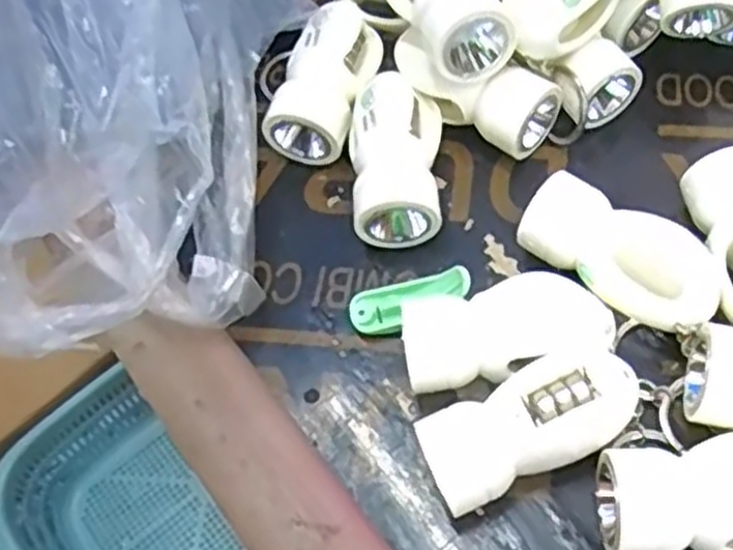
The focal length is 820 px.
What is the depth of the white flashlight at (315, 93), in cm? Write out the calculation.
Edge pixels: (355, 4), (287, 158)
True size ≈ 6.4 cm
Size in the image = √((355 - 287)² + (158 - 4)²) = 168 px
Distance = focal length × true size / size in the image = 820 × 6.4 / 168 = 31.2 cm
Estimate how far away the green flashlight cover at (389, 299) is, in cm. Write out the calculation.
Edge pixels: (350, 319), (471, 285)
True size ≈ 4.3 cm
Size in the image = √((471 - 350)² + (319 - 285)²) = 126 px
Distance = focal length × true size / size in the image = 820 × 4.3 / 126 = 28.0 cm
